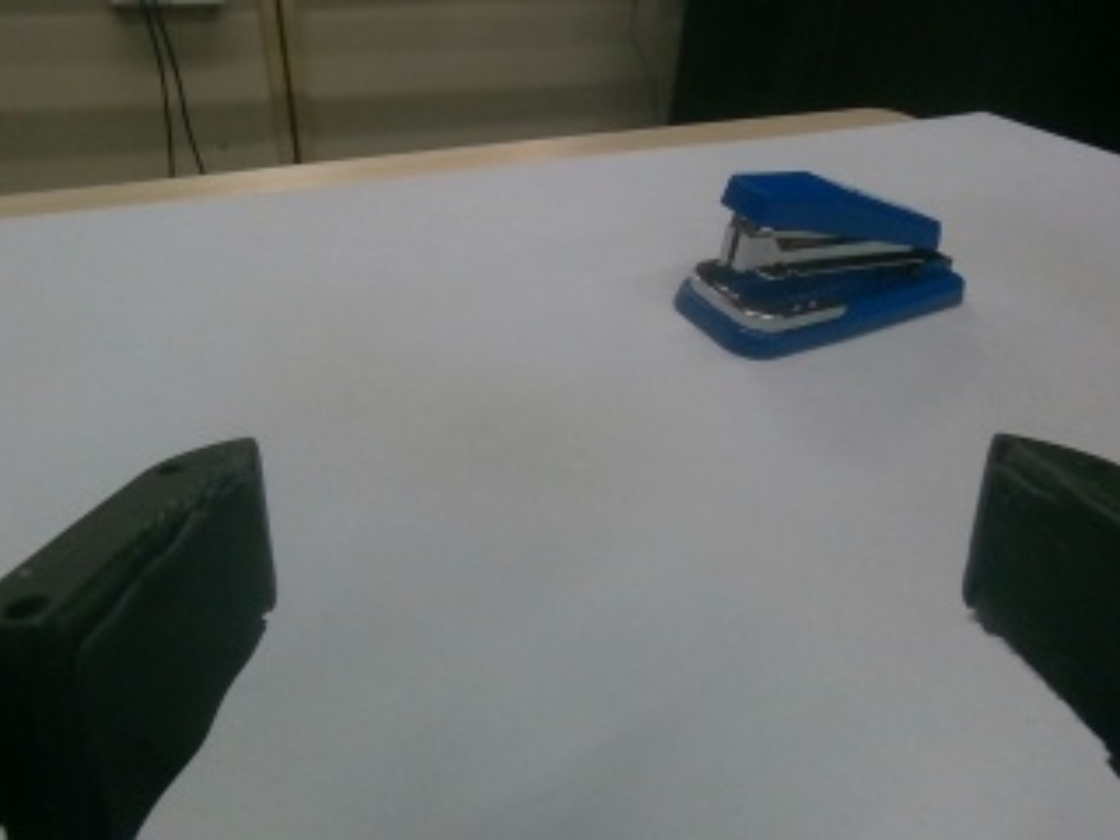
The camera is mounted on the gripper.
the blue stapler at (827, 271), width
Measure in mm. Answer: 66 millimeters
